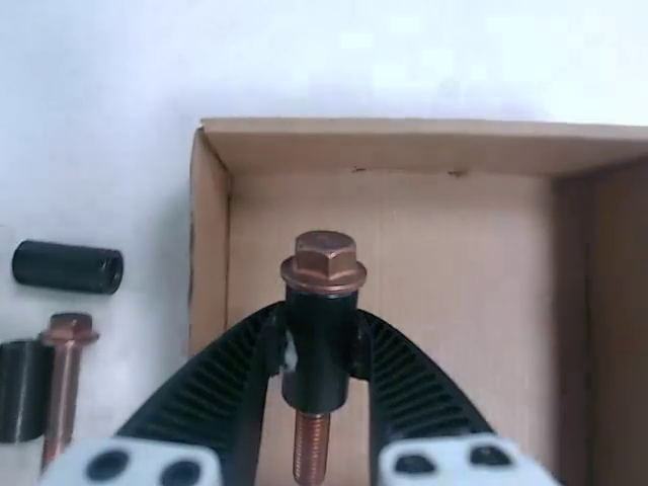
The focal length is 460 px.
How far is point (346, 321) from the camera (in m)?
0.121
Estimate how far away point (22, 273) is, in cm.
17.0
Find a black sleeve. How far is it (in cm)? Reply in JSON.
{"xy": [68, 267], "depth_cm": 16.9}
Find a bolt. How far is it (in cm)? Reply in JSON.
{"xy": [62, 390], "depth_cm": 17.1}
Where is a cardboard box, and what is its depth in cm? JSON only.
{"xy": [405, 148], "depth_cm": 15.6}
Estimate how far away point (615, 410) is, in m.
0.174
